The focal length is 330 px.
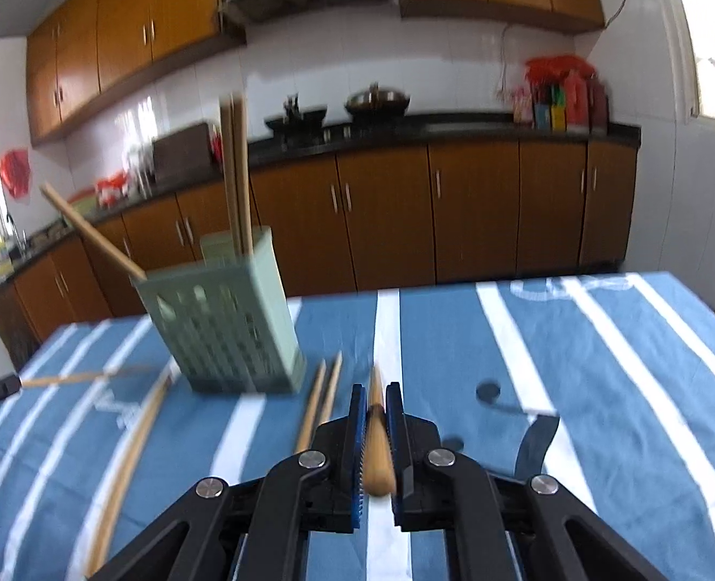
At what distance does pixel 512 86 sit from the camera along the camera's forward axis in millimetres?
1551

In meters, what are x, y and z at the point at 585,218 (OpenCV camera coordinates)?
(1.136, -0.381, 1.363)

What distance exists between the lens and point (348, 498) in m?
0.061

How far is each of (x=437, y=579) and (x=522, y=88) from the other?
6.940ft

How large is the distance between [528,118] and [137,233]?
7.243 ft

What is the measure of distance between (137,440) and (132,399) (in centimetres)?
7.9

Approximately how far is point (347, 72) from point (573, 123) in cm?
125.8

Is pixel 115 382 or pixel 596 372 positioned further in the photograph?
pixel 115 382

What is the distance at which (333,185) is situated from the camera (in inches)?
53.07

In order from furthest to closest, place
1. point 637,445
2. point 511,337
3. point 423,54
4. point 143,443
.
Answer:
1. point 423,54
2. point 511,337
3. point 143,443
4. point 637,445

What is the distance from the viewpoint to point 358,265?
1533 mm

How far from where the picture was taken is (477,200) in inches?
53.73

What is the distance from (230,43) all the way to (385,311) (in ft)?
6.007

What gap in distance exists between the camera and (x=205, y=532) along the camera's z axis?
0.047 m

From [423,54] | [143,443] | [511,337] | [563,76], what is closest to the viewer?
[143,443]

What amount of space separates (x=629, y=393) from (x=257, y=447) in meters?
0.343

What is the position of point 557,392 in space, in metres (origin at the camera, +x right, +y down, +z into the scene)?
(0.179, 0.090, 0.249)

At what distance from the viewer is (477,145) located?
124.7 cm

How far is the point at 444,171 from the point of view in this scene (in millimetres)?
1309

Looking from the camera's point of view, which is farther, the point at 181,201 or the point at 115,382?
the point at 181,201

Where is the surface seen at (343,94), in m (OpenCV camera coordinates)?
(-0.092, -1.101, 1.636)

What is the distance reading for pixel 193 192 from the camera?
1.339 metres

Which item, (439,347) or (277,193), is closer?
(439,347)
